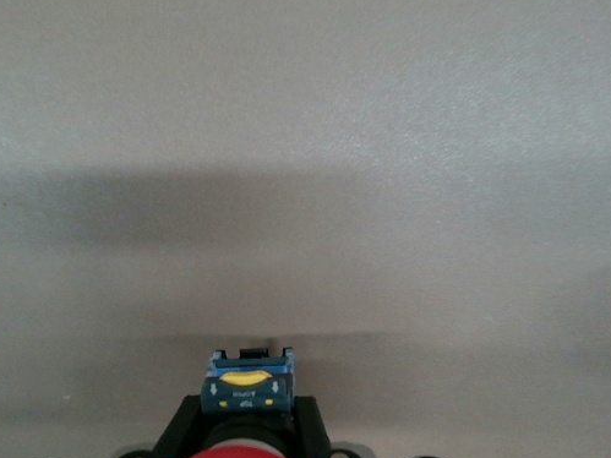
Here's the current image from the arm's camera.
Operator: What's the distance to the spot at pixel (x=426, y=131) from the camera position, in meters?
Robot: Roughly 0.188 meters
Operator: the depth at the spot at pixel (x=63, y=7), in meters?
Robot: Roughly 0.177 meters
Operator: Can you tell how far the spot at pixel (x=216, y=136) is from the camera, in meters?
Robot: Roughly 0.185 meters
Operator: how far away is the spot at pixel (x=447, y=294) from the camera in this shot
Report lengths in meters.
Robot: Roughly 0.197 meters
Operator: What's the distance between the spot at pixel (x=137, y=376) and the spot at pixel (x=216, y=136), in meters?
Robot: Roughly 0.107 meters
